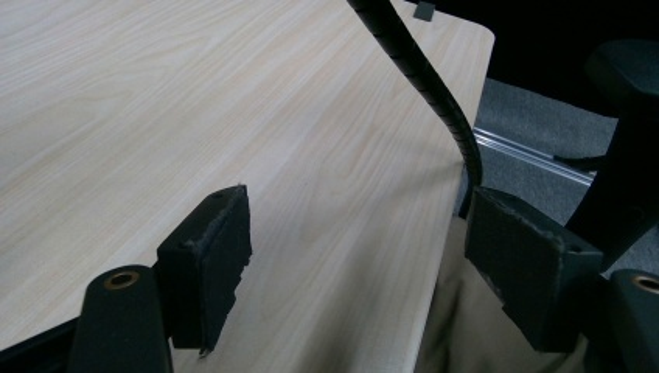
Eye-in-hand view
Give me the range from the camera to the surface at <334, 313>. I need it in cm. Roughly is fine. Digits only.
16
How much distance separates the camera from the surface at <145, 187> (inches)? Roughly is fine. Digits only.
7
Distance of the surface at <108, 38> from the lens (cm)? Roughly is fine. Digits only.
27
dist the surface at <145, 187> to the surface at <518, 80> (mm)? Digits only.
1301
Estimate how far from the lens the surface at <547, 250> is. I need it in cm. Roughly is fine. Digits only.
7
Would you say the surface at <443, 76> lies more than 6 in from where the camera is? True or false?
true
